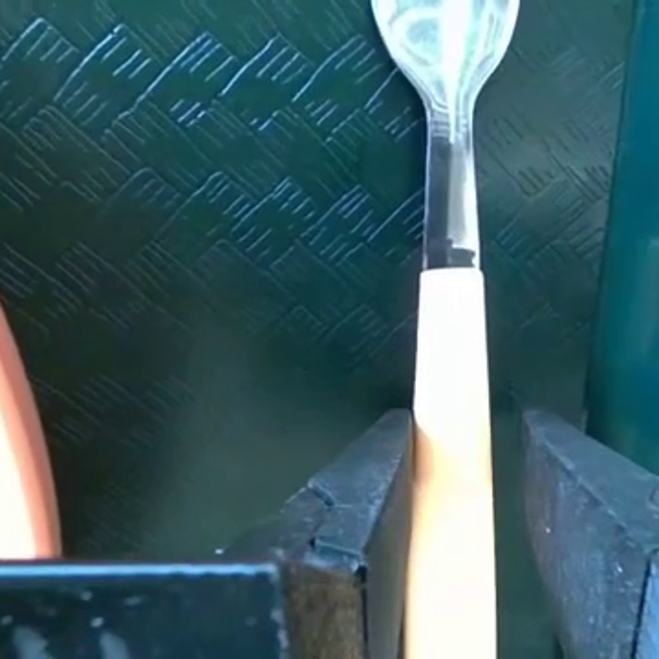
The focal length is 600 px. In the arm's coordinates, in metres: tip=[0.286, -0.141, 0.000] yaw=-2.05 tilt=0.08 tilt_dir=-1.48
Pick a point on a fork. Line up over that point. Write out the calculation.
Fork: at (453, 348)
Going straight down, the gripper lands at: (472, 432)
Error right in the picture ≈ -0.005 m
Error up in the picture ≈ 0.018 m
Picture right, in the arm's axes = (cos(yaw), sin(yaw)) = (cos(-2.05), sin(-2.05)) = (-0.461, -0.887)
Picture up, in the arm's axes = (-sin(yaw), cos(yaw)) = (0.887, -0.461)
Move = error right · picture right + error up · picture up = -0.005 · (-0.461, -0.887) + 0.018 · (0.887, -0.461) = (0.018, -0.004) m
New position = tip + move = (0.286, -0.141) + (0.018, -0.004) = (0.304, -0.145) m
Length of the move = √(0.018² + (-0.004)²) = 0.018 m
Already lined up (within 0.02 m)? 0.018 < 0.02, so yes
